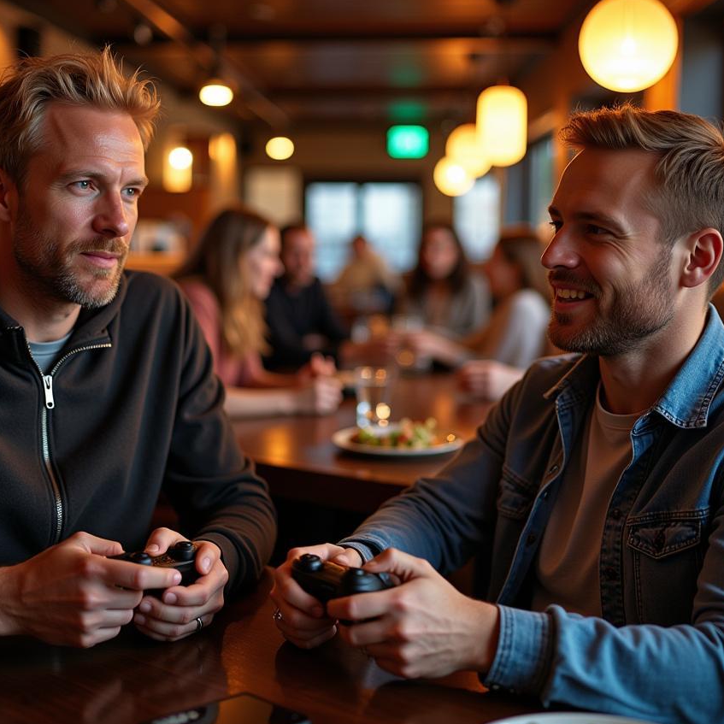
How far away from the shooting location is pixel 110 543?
1.22 metres

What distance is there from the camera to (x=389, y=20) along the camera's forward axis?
7177 mm

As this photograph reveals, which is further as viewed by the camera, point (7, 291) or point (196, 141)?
point (196, 141)

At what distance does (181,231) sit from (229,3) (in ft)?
9.00

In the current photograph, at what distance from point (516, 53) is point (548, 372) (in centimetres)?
698

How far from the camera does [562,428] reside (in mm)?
1459

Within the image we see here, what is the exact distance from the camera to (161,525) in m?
1.93

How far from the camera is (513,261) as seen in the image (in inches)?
161

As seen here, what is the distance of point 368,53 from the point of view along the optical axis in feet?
27.4

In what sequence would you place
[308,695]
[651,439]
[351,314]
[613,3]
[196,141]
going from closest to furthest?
[308,695] → [651,439] → [613,3] → [351,314] → [196,141]

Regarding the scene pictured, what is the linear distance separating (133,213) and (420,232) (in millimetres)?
11794

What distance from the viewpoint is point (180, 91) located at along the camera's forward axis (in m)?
10.3

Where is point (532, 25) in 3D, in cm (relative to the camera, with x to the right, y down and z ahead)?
(131, -258, 713)

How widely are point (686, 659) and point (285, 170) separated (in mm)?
13246

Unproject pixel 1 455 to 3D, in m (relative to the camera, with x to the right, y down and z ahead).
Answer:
(-0.56, 0.14, 1.44)

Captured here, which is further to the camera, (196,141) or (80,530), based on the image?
(196,141)

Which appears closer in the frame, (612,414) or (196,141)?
(612,414)

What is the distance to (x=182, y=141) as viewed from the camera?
34.7ft

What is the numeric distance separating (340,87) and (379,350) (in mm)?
6885

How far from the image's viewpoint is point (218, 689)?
3.58 feet

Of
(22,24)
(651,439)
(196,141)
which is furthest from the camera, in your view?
(196,141)

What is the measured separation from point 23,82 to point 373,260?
9.34m

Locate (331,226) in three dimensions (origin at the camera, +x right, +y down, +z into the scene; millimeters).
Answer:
(-453, -2001, 13697)
